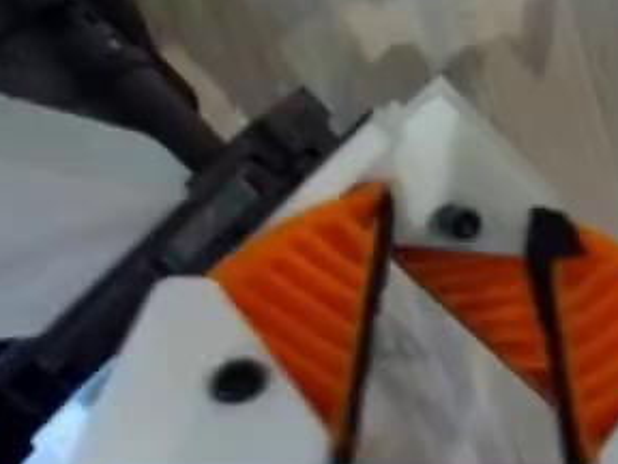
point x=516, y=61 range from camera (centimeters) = 34.6
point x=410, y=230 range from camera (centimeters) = 20.1
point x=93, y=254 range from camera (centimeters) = 20.3
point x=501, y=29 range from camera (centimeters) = 34.3
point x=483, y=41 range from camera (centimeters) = 34.7
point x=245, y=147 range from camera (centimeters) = 19.9
